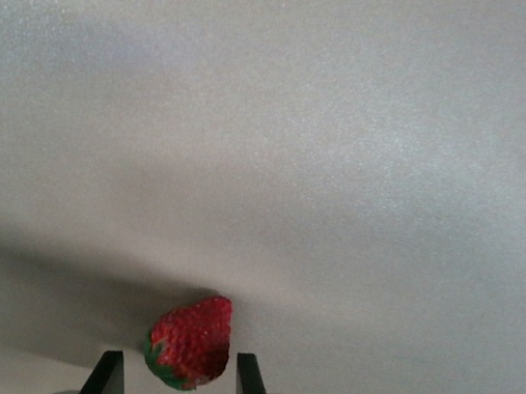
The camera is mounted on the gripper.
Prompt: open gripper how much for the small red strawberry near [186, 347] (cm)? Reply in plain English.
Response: To fit around the small red strawberry near [186, 347], the fingers should spread 3.3 cm.

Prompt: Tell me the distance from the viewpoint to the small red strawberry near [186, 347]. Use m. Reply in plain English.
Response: In this image, the depth of the small red strawberry near [186, 347] is roughly 0.147 m.

